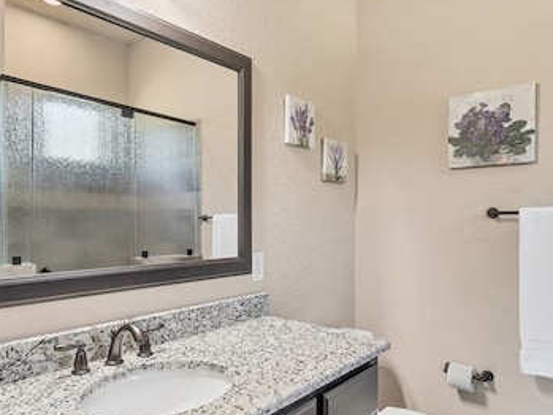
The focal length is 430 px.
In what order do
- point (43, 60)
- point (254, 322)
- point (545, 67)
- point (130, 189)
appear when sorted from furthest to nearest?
point (545, 67) > point (254, 322) > point (130, 189) > point (43, 60)

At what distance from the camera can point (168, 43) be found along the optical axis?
1.38 metres

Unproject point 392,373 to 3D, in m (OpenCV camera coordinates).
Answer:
(0.58, 0.85, 2.22)

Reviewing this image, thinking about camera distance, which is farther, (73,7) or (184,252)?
(184,252)

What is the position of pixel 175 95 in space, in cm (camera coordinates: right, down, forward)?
(-35, -38, 144)

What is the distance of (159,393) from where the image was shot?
1.07m

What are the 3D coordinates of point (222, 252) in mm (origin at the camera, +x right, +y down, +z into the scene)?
(-207, 168, 1556)

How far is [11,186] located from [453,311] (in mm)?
1890

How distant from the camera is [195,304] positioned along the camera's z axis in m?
1.43

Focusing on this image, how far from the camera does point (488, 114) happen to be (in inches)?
78.5

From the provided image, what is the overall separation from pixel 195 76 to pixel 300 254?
0.89 meters

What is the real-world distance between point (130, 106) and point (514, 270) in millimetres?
1698

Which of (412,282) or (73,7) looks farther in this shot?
(412,282)

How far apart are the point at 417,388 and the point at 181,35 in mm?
1918

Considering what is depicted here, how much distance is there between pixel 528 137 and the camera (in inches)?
75.3

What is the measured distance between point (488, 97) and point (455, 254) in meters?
0.71

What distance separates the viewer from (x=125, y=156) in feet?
4.14

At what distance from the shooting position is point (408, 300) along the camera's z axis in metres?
2.18

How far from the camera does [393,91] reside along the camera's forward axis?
2262mm

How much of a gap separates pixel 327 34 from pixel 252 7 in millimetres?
550

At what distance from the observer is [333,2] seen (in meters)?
2.22

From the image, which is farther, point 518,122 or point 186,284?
point 518,122

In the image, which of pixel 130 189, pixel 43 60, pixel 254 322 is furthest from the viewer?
pixel 254 322
